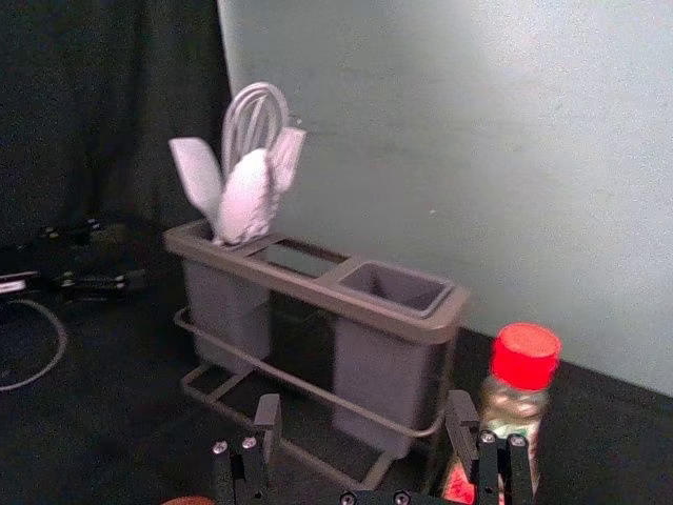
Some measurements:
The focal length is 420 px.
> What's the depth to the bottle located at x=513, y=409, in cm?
22.4 cm
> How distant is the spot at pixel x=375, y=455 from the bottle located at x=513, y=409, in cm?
15.1 cm
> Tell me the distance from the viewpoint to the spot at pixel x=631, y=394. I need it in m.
0.414 m
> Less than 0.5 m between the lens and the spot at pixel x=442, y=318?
yes
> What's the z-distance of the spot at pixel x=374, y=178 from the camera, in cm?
83.9 cm
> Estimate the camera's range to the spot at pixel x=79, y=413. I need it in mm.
363 mm
